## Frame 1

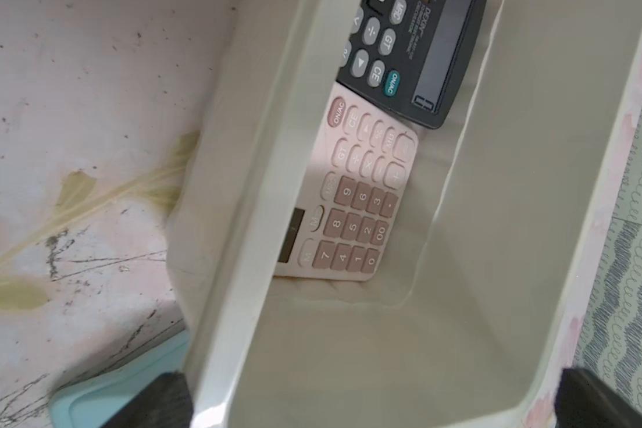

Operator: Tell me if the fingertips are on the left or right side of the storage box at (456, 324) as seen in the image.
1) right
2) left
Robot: 2
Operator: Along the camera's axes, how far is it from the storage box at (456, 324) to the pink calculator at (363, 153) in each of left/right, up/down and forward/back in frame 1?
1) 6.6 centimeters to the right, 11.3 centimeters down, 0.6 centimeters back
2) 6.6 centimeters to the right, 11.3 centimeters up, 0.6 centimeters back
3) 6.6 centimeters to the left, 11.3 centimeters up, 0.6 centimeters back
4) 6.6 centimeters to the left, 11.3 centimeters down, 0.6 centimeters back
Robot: 3
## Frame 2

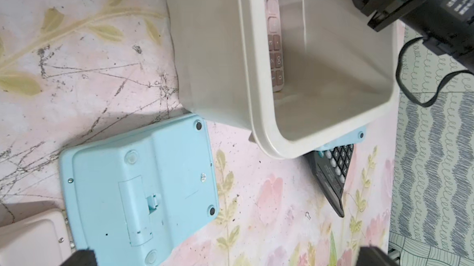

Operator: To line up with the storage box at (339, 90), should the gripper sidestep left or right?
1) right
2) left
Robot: 1
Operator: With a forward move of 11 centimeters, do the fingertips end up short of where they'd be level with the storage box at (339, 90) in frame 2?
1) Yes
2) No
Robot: 1
